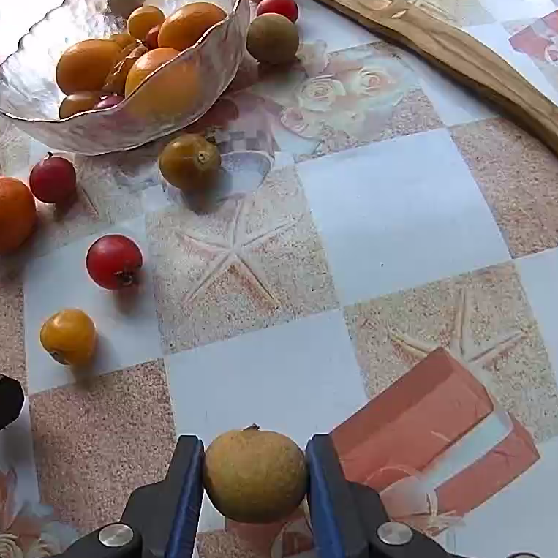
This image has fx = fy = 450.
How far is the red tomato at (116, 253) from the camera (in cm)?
17.2
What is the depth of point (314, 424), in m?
0.143
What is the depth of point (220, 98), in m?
0.191
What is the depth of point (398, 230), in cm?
15.3
